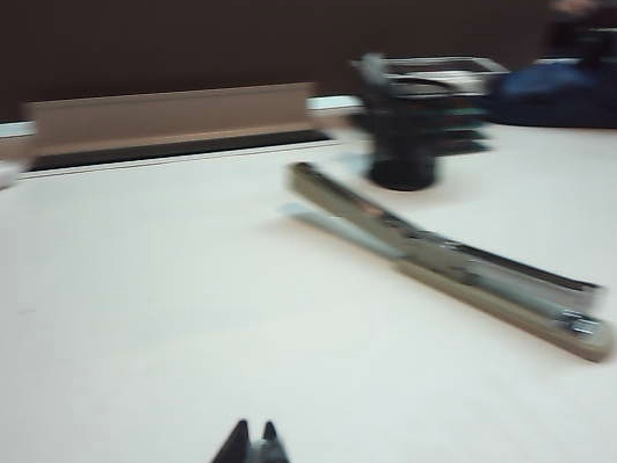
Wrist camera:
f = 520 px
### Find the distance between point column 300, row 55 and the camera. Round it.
roughly 0.76 metres

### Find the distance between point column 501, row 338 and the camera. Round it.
roughly 0.35 metres

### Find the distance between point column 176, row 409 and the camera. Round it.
roughly 0.30 metres

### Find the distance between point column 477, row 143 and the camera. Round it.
roughly 0.68 metres

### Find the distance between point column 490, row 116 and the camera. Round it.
roughly 0.76 metres

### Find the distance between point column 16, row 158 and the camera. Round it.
roughly 0.63 metres

